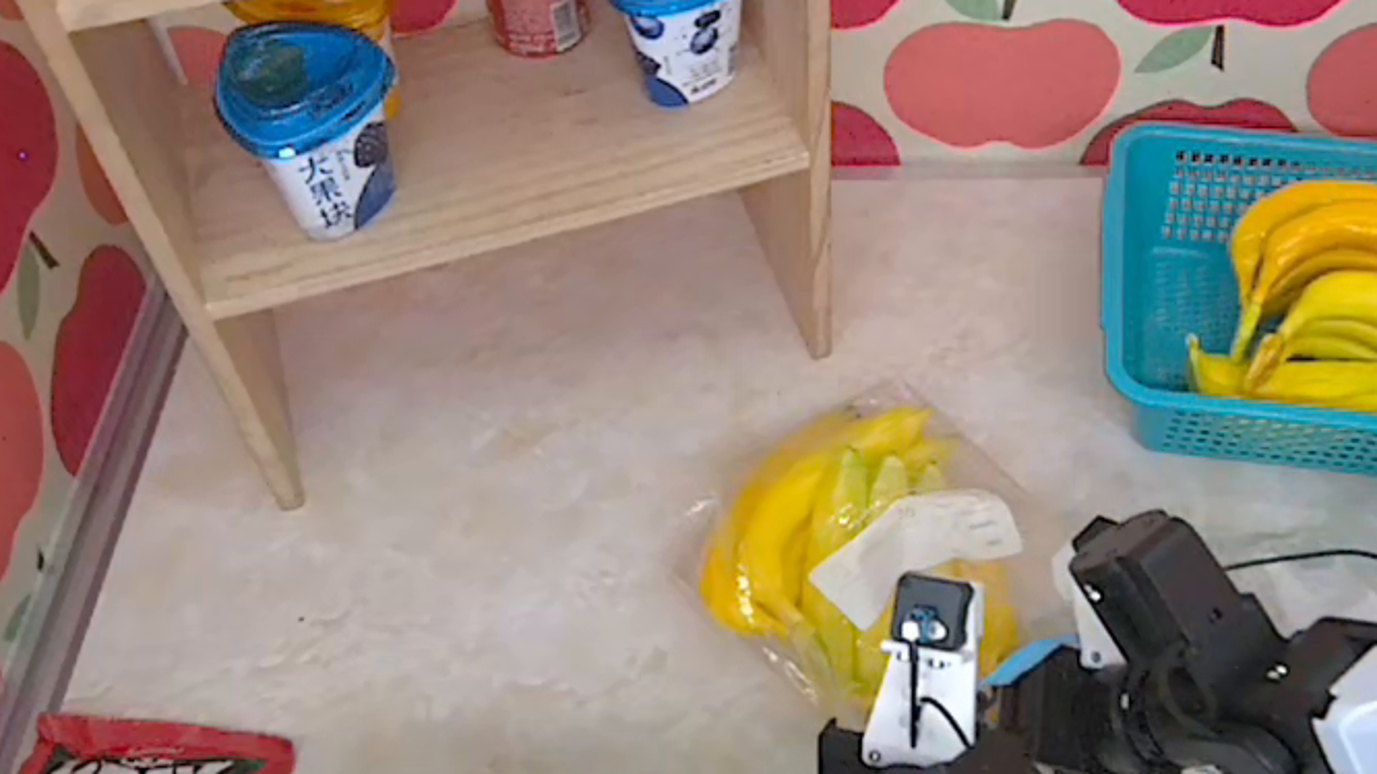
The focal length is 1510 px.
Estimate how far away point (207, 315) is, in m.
0.878
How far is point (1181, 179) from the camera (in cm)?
113.6
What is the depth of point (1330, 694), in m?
0.645
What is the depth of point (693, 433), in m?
1.079
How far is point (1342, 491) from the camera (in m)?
1.024
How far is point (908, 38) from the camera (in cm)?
117.7
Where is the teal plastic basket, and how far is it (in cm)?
(1361, 303), 104.1 cm
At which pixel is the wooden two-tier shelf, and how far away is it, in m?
(524, 42), 0.988 m
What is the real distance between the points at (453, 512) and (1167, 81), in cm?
64.4
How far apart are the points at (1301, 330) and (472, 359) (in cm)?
59.7
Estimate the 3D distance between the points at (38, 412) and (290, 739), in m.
0.325
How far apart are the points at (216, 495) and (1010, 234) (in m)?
0.621
